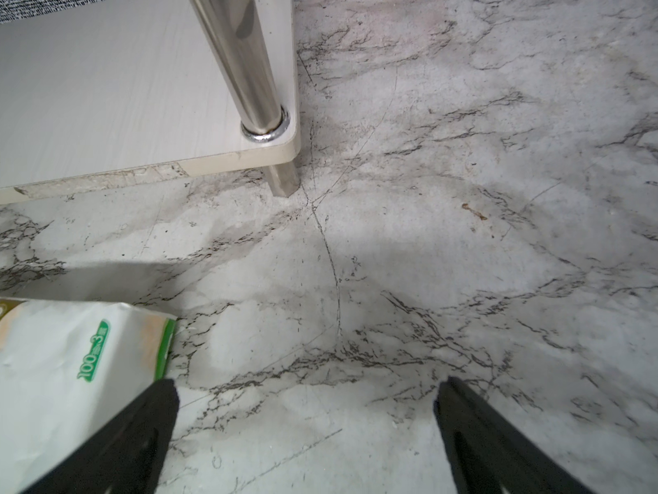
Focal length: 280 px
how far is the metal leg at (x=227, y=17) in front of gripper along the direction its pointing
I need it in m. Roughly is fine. 0.08
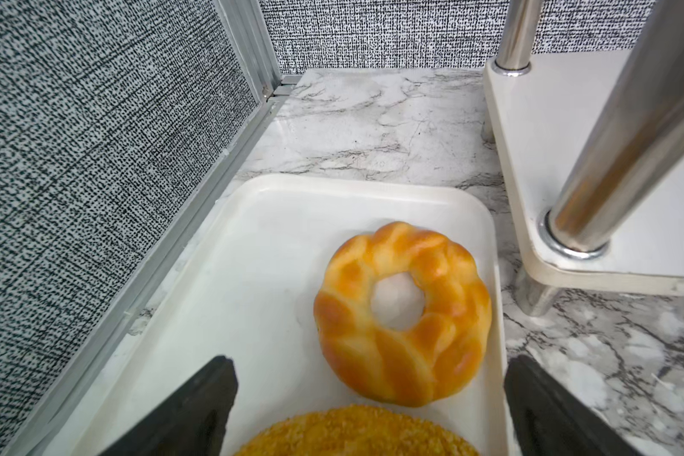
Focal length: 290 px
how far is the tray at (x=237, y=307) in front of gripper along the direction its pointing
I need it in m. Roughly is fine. 0.09
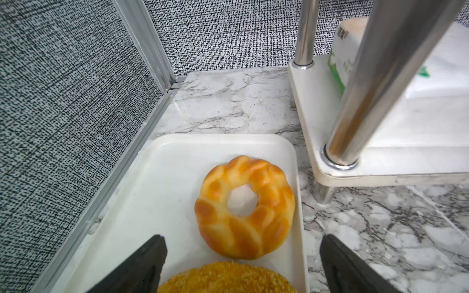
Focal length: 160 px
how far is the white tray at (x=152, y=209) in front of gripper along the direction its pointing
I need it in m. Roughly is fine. 0.08
